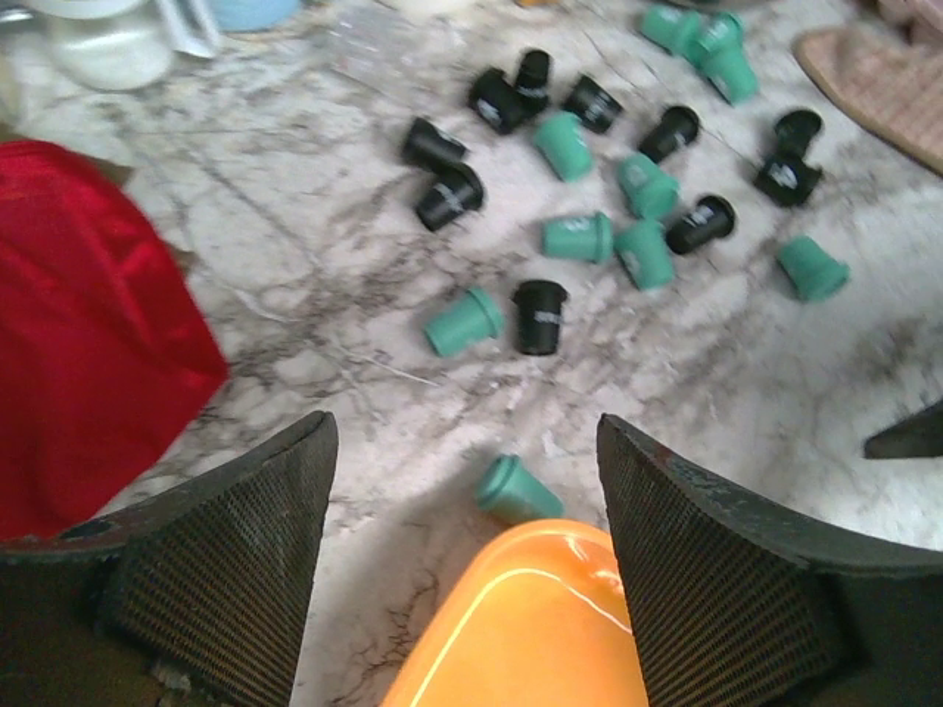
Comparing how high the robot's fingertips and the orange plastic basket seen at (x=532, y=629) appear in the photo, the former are higher.
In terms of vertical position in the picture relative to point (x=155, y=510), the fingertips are further up.
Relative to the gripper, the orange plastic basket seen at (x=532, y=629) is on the right.
